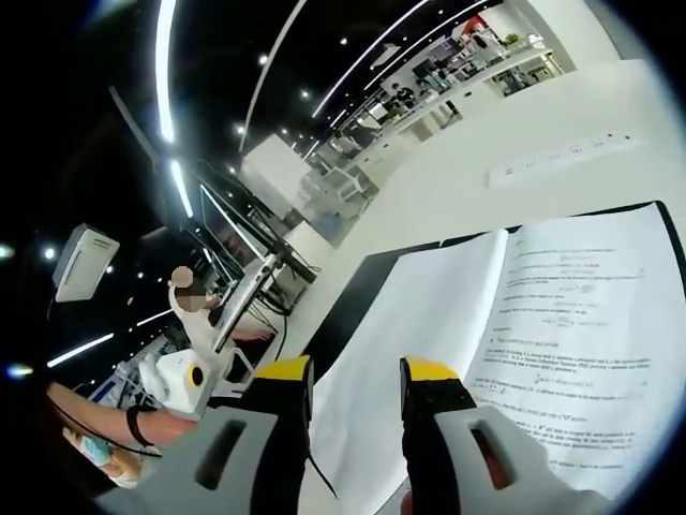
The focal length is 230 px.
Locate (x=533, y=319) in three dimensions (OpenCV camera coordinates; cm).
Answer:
(13.3, 4.2, 12.2)

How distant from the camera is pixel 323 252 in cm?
202.2

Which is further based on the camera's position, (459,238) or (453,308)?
(459,238)

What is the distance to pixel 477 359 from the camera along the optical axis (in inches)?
5.51

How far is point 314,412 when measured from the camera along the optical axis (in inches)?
9.13

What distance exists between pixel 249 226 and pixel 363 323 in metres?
0.360

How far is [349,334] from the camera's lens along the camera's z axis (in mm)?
309

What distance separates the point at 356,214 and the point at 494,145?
3.205 metres

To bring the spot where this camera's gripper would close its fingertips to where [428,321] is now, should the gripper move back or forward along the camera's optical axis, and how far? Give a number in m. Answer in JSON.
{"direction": "forward", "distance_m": 0.090}

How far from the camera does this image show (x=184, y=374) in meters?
0.161

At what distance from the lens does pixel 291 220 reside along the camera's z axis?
14.674 ft

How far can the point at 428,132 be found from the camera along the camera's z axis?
2.477 meters

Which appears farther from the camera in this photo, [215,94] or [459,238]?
[215,94]

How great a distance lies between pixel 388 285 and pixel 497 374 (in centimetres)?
21.6

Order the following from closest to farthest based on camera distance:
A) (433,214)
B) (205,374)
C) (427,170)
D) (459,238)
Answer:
(205,374), (459,238), (433,214), (427,170)

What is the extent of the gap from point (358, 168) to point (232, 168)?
2.956m

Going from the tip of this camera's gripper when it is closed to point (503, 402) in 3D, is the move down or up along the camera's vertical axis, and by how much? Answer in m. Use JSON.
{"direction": "down", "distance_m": 0.029}

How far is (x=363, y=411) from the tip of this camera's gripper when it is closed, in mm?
103

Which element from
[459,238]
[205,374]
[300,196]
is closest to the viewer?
[205,374]

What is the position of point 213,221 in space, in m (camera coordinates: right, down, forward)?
(-0.388, -0.115, 0.548)

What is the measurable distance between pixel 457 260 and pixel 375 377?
15.9cm

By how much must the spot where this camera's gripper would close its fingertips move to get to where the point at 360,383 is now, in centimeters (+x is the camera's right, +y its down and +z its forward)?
(0.6, 7.0, 9.5)

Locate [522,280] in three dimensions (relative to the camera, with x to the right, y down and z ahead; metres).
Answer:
(0.143, 0.015, 0.150)

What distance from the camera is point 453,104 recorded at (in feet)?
5.186

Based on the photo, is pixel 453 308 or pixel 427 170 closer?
pixel 453 308

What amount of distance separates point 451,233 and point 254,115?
448.6 cm

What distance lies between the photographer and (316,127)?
14.659 feet
